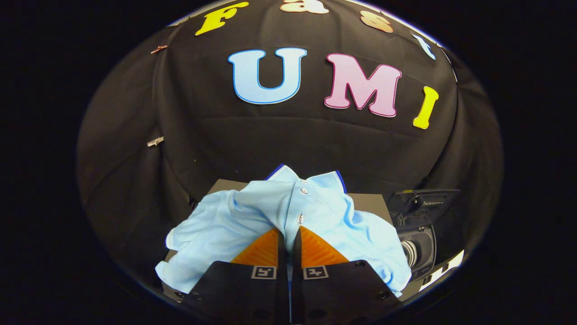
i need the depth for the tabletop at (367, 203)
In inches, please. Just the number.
10.4
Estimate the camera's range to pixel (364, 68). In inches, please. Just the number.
16.9
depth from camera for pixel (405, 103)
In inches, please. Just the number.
19.2
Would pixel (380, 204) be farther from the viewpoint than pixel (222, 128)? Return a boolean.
False
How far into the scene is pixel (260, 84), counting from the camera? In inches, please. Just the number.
20.9
